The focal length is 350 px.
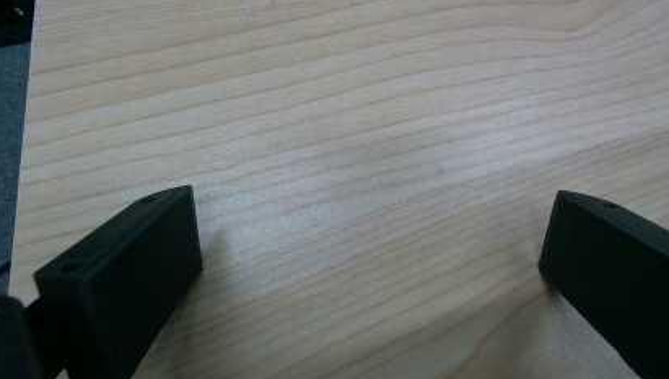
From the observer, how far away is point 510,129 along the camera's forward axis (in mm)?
117

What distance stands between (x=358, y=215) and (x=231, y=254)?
0.04 meters

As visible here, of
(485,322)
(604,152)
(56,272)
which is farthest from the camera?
(604,152)

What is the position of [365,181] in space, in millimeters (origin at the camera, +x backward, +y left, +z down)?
(-110, -10, -3)

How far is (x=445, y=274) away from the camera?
3.86 inches

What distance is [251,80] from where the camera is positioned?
0.418 ft

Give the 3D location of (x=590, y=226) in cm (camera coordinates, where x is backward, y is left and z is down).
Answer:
(-7.2, -5.3, 0.8)

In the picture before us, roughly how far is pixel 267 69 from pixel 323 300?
0.276 feet

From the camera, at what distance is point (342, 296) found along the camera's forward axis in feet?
0.32

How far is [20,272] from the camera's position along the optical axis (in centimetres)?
10.0

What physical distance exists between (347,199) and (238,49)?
0.07 m

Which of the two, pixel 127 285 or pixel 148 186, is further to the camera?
pixel 148 186

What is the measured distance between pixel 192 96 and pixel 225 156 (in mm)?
29

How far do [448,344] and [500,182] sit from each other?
51 millimetres

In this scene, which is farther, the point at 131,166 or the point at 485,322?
the point at 131,166

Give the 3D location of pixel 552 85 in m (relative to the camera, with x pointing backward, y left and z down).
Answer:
(-0.124, -0.078, -0.037)

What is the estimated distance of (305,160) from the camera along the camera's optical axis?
0.11 meters

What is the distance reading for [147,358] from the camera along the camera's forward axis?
90 millimetres

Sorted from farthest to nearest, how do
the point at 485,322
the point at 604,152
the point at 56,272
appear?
the point at 604,152, the point at 485,322, the point at 56,272

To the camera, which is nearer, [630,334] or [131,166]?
[630,334]

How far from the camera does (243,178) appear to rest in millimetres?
111

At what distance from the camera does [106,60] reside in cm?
13.2

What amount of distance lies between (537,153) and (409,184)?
44mm
